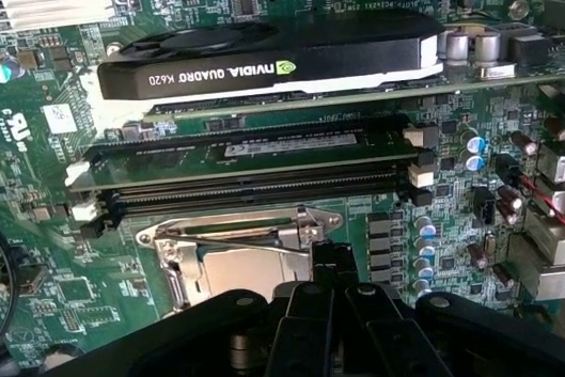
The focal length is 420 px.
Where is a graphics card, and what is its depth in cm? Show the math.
Position in the image: (355, 51)
Endpoints: (99, 73), (436, 44)
Apparent size = √((436 - 99)² + (73 - 44)²) = 338 px
Actual size ≈ 8.7 cm
Depth = focal length × actual size / apparent size = 420 × 8.7 / 338 = 10.8 cm
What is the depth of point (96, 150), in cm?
18.5
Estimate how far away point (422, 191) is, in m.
0.18
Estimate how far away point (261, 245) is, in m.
0.21
